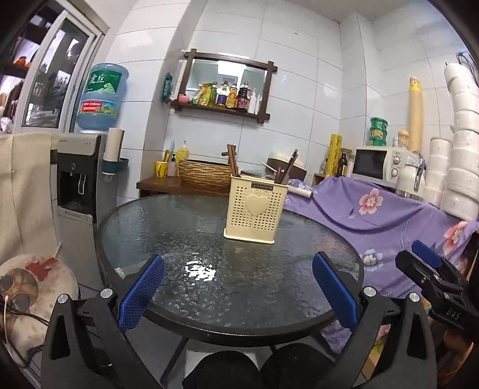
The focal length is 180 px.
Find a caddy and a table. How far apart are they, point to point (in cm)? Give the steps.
Caddy: pixel (254, 217), depth ≈ 44.7 cm
Table: pixel (180, 227), depth ≈ 46.8 cm
Offset in the image plane ≈ 19.8 cm
Depth offset = 46.8 − 44.7 = 2.1 cm
Straight-line distance = √(offset in the image plane² + depth offset²) = √(19.8² + 2.1²) = 19.9 cm
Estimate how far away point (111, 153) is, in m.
0.722
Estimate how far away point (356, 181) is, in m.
1.006
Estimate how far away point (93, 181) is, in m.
0.689
